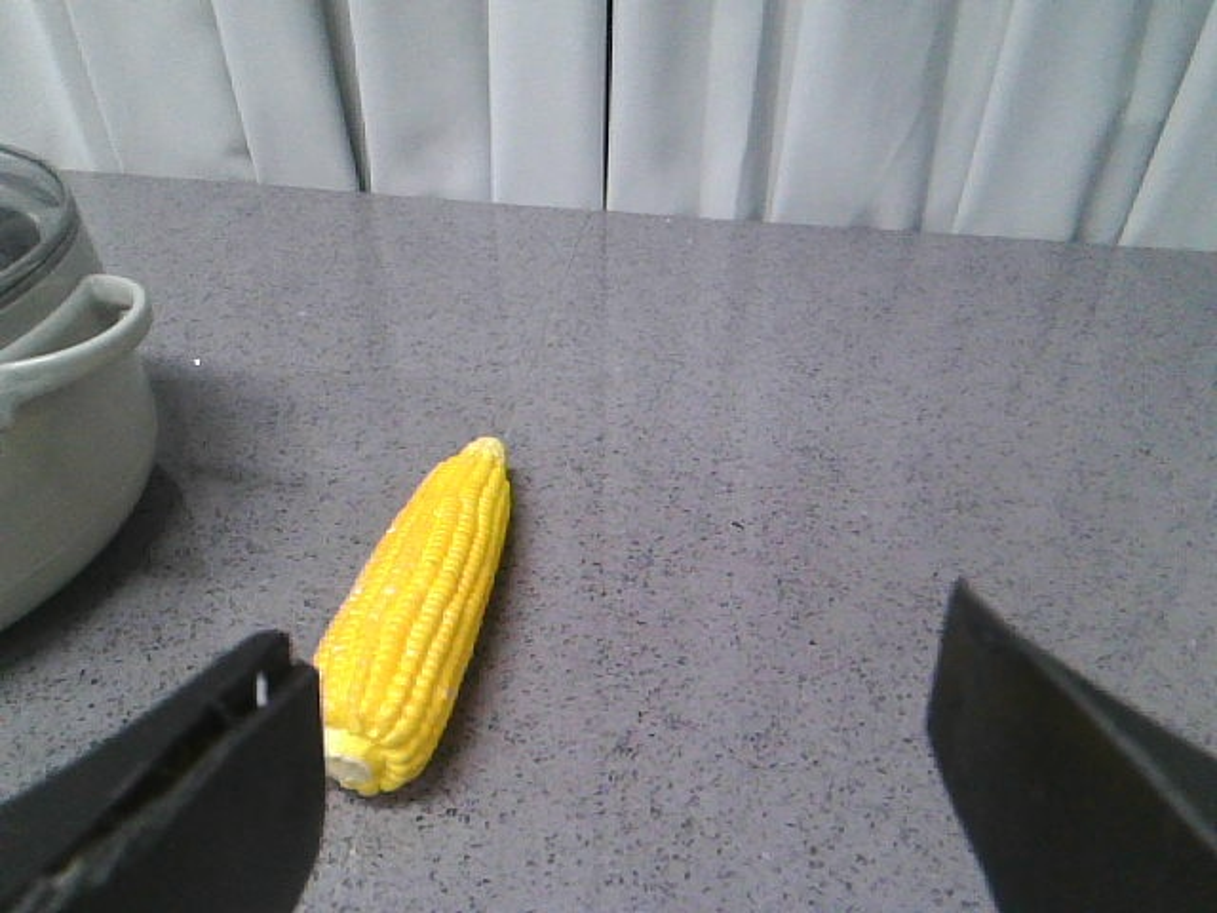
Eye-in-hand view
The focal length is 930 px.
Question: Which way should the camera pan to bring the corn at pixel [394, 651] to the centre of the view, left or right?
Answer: left

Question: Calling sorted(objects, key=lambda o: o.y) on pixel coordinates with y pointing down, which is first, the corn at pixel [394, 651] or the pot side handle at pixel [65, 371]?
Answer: the pot side handle

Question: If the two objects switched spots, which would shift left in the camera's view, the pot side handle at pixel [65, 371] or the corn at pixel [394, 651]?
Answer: the corn

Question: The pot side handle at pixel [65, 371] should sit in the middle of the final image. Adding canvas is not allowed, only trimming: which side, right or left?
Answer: right

